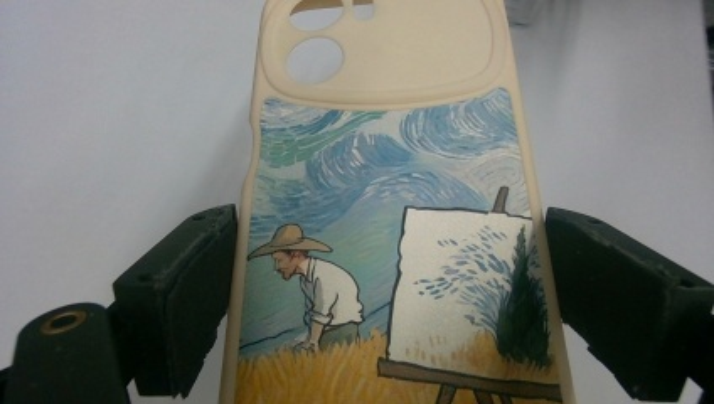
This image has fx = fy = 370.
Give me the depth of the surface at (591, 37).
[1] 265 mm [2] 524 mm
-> [1] 265 mm
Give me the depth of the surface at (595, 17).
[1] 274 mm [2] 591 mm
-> [1] 274 mm
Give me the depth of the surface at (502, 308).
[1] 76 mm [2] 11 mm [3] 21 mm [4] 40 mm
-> [1] 76 mm
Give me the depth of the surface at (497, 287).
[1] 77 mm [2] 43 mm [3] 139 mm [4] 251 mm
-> [1] 77 mm
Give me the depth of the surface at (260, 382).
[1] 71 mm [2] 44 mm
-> [1] 71 mm
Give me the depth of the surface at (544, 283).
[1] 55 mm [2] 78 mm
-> [2] 78 mm
